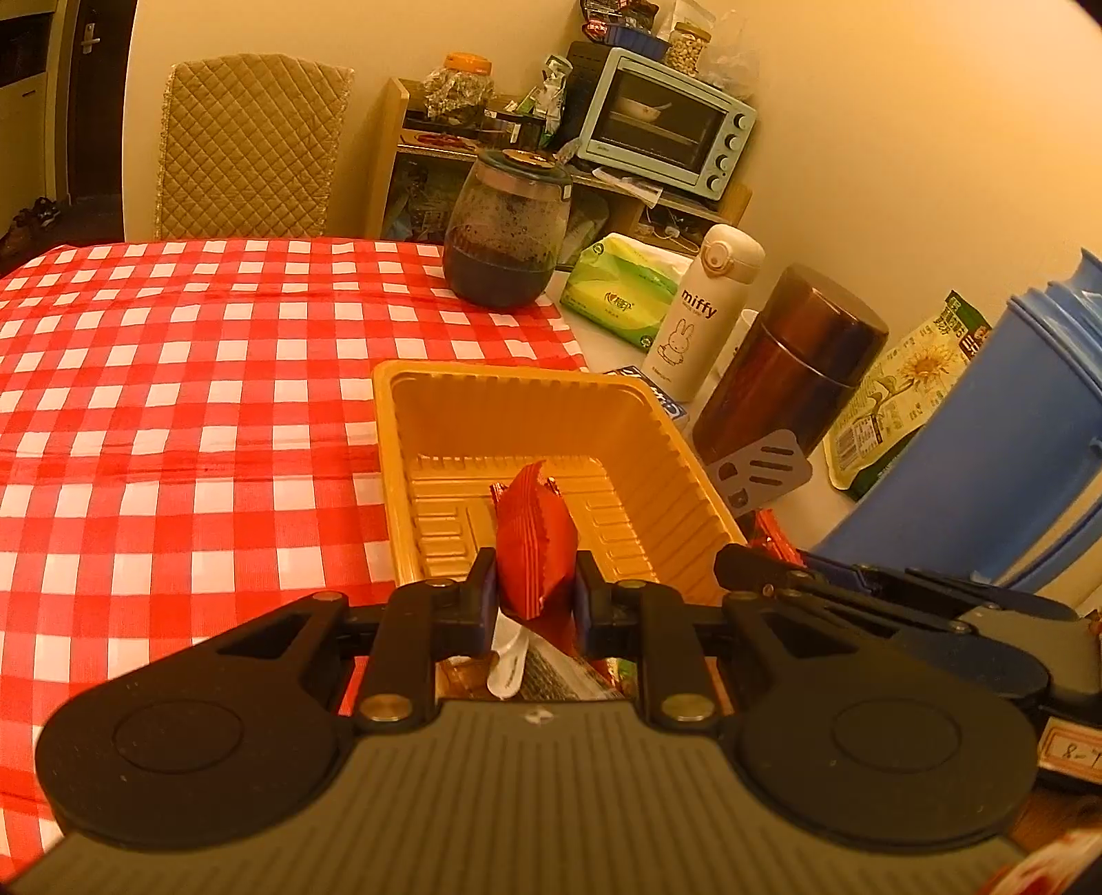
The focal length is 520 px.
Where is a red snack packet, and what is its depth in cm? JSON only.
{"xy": [537, 535], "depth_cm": 13.0}
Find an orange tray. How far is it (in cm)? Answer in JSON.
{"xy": [456, 427], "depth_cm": 36.0}
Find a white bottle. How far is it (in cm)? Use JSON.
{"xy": [709, 299], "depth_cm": 45.2}
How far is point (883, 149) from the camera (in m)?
0.77
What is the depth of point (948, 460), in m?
0.24
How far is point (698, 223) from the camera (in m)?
1.26
